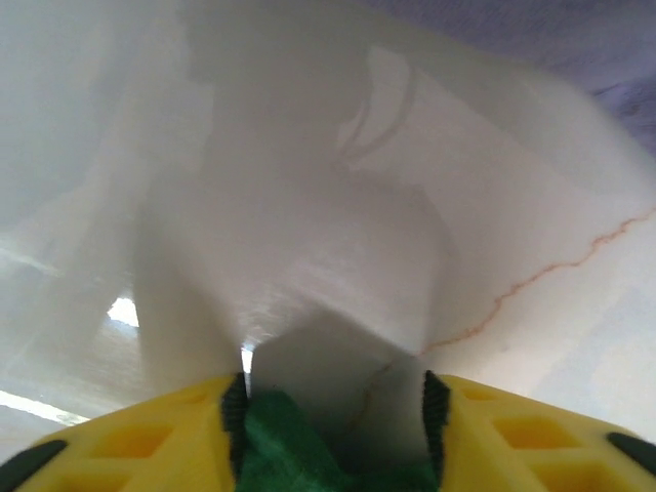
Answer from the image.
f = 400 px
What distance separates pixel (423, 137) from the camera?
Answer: 7.3 cm.
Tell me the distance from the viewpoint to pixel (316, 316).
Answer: 8.6 cm.
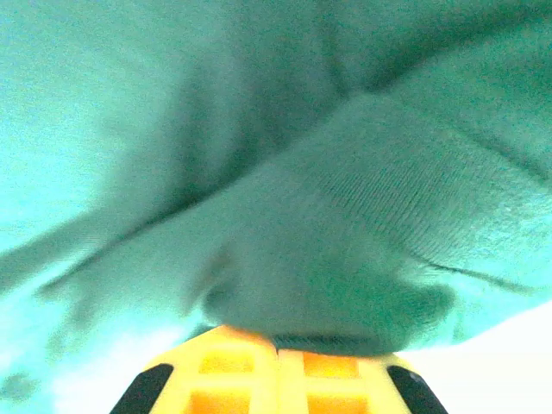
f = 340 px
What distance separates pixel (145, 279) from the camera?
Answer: 11.3 cm.
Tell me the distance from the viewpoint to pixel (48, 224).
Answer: 12.3 cm.
